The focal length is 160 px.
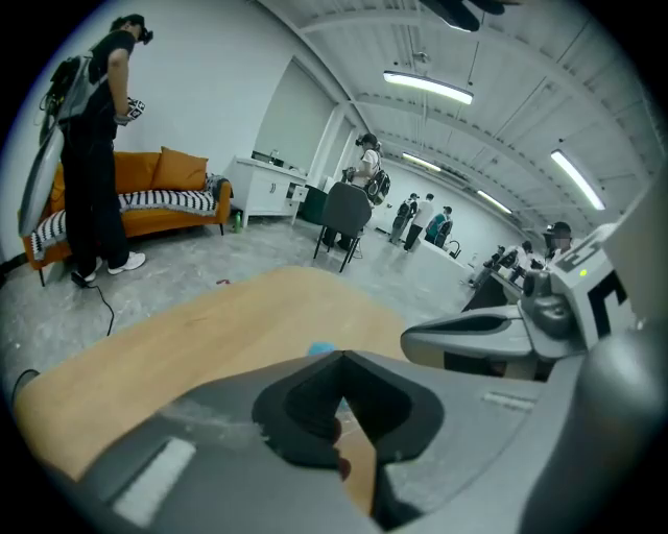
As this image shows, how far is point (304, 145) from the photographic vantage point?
237.8 cm

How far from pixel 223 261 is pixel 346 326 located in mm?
1162

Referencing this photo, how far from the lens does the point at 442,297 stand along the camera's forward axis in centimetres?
206.1

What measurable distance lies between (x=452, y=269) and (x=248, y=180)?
2.762m

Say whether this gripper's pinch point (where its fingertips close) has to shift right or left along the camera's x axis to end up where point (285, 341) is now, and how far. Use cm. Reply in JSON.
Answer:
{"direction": "left", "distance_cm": 11.0}

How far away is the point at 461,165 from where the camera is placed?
291.2cm

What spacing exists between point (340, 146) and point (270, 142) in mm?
2078

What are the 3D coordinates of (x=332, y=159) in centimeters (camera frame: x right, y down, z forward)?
(-17.2, -271.8, 325.7)

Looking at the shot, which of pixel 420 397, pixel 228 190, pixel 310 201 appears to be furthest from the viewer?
pixel 310 201

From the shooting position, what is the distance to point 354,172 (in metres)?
1.653

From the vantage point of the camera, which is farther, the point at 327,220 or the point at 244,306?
the point at 327,220

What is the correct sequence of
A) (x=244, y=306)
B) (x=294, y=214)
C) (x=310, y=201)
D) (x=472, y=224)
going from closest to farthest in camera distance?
(x=244, y=306), (x=294, y=214), (x=310, y=201), (x=472, y=224)

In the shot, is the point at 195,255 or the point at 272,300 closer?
the point at 272,300

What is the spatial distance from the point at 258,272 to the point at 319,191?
2.014 m

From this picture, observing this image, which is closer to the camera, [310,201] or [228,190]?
[228,190]

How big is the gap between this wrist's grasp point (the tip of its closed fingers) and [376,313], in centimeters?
37.5

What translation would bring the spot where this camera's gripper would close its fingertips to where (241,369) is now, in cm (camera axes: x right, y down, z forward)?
(-15.9, 9.6, 8.8)

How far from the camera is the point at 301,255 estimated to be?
1.630 m

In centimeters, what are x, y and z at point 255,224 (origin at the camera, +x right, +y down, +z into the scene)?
(-112.3, -64.7, 190.1)

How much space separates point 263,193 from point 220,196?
651 mm

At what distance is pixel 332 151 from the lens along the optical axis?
310.0cm

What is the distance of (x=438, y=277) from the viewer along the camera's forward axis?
78.99 inches

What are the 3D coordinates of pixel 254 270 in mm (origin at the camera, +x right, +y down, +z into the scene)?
(-654, -20, 1119)

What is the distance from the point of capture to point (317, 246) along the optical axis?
160.6 centimetres

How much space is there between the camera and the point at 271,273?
43.4cm

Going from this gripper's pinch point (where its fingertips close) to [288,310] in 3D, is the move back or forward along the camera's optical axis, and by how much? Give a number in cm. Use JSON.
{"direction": "forward", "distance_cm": 23.5}

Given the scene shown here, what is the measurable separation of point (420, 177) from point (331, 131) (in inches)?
120.29
